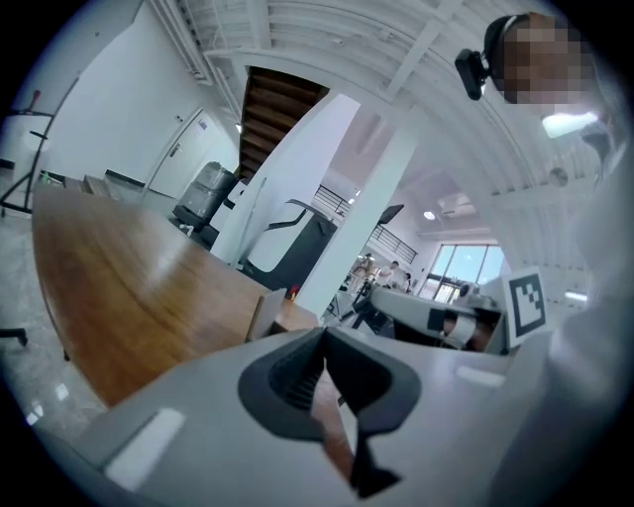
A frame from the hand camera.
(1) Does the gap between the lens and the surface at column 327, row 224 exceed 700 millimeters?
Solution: Yes
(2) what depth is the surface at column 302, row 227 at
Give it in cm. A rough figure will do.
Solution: 143 centimeters
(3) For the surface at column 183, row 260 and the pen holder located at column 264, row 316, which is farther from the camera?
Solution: The surface at column 183, row 260
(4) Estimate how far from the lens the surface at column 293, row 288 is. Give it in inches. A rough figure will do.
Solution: 54 inches
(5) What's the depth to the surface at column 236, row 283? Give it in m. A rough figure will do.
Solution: 0.50 meters
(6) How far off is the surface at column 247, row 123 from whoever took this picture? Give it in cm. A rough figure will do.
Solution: 190 centimeters
